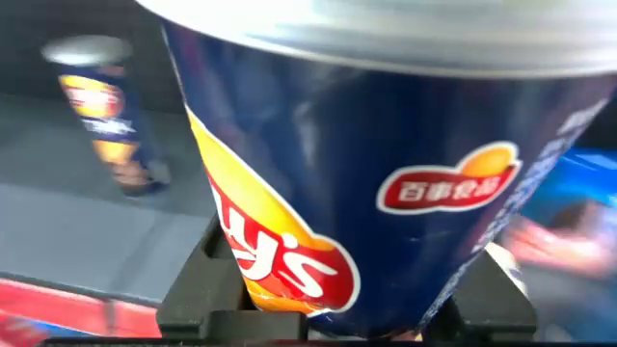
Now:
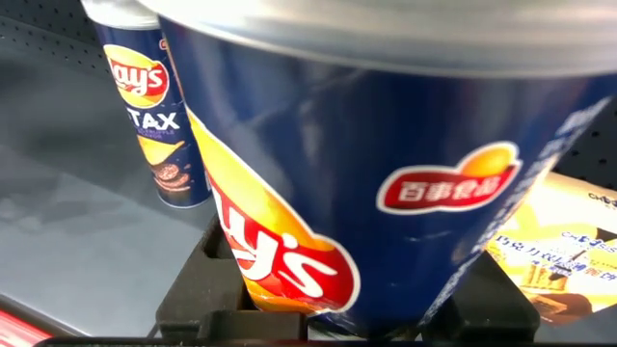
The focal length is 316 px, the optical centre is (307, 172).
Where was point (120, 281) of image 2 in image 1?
[95, 251]
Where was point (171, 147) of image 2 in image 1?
[130, 147]
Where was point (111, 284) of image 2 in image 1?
[89, 253]
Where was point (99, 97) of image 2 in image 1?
[69, 137]
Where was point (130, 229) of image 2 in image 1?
[101, 218]
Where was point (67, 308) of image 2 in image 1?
[56, 272]
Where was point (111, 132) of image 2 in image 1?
[81, 159]
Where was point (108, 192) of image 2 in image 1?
[82, 198]
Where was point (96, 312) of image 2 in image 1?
[79, 271]
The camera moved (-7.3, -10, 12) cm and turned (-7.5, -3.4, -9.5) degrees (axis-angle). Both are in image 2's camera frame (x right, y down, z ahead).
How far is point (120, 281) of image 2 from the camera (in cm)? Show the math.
Match in image 1: (95, 251)
Lens distortion: small
Corrected for the turn = (95, 251) rotated by (7.5, 3.4, 9.5) degrees = (118, 174)
Disparity in y = 174 − 281 = -107 px
Pixels from centre = 174 − 172 = 2 px
Depth = (focal length × move down − pixels from centre × move ahead) ÷ disparity = (316 × (-10) − 2 × 12) ÷ (-107) = (-3160 − 24) ÷ (-107) = -3184 ÷ (-107) = 29.8 cm
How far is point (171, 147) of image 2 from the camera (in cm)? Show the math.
Match in image 1: (130, 147)
Lens distortion: small
Corrected for the turn = (130, 147) rotated by (7.5, 3.4, 9.5) degrees = (160, 79)
Disparity in y = 79 − 147 = -68 px
Pixels from centre = 79 − 172 = -93 px
Depth = (focal length × move down − pixels from centre × move ahead) ÷ disparity = (316 × (-10) − (-93) × 12) ÷ (-68) = (-3160 − (-1116)) ÷ (-68) = -2044 ÷ (-68) = 30.1 cm
